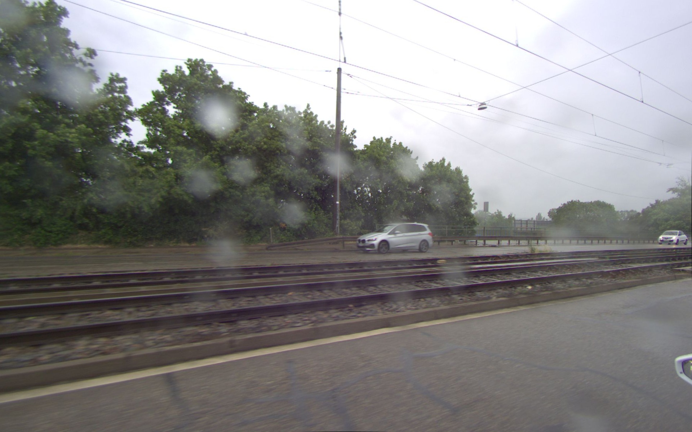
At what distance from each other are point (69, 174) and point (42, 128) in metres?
3.59

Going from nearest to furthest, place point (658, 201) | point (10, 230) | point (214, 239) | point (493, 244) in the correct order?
1. point (10, 230)
2. point (214, 239)
3. point (493, 244)
4. point (658, 201)

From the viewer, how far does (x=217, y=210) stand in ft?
68.5

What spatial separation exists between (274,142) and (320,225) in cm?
640

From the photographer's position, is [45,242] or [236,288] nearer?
[236,288]

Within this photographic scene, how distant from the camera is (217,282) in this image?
7593mm

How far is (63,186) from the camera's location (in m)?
18.2

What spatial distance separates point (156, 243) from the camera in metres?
19.5

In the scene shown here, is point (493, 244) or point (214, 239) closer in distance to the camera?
point (214, 239)

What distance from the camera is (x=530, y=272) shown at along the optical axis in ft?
35.7

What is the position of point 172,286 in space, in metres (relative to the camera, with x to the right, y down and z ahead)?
(-3.60, 1.33, 7.27)

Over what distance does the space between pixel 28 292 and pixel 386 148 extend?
87.3ft

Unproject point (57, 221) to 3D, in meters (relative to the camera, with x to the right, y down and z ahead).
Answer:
(-14.42, 0.13, 17.58)

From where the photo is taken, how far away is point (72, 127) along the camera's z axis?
1880cm

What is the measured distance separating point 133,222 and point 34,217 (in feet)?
13.1

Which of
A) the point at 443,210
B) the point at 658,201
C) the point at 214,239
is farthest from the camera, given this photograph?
the point at 658,201

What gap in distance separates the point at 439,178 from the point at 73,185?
2729 cm

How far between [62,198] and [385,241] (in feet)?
54.8

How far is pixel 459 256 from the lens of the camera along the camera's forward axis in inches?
588

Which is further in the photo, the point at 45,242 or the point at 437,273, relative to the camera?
the point at 45,242

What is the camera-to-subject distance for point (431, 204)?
105ft

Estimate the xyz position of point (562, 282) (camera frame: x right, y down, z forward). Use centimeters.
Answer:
(529, 152, 877)

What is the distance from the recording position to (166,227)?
1969cm
